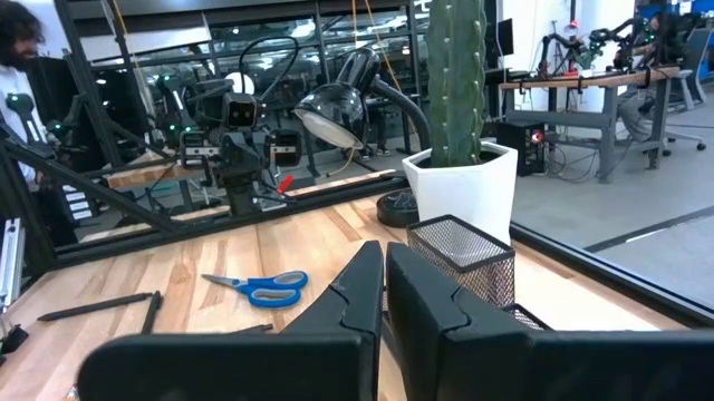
**which of the surface at (x=494, y=125) and the surface at (x=362, y=25) does the camera see from farther away**
surface at (x=362, y=25)

**which of the surface at (x=557, y=168) and the surface at (x=240, y=120) does the camera see from farther away**
surface at (x=557, y=168)

**which of the surface at (x=353, y=33) and the surface at (x=550, y=214) does the camera see from farther away**
surface at (x=353, y=33)

**Give me the depth of the surface at (x=356, y=246). Measure in cm. Digits only.**
58

